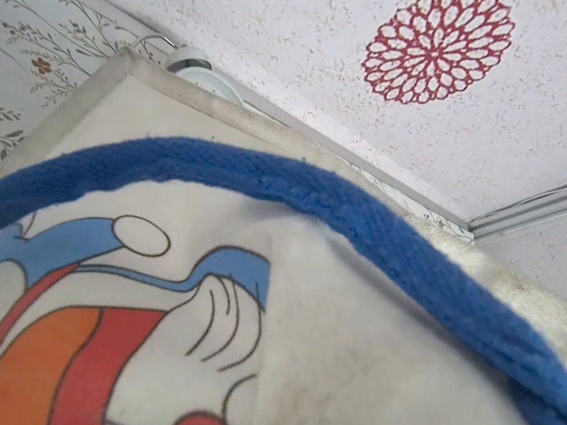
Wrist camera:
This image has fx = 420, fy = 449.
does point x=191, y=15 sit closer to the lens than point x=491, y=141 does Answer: yep
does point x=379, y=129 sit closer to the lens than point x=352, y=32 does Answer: nope
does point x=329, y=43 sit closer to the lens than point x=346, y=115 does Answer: yep
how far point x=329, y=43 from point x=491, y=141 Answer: around 33.3 cm
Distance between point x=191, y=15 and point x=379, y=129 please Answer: around 32.3 cm
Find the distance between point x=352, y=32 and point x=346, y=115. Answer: around 14.1 cm
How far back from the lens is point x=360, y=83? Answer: around 59.3 cm
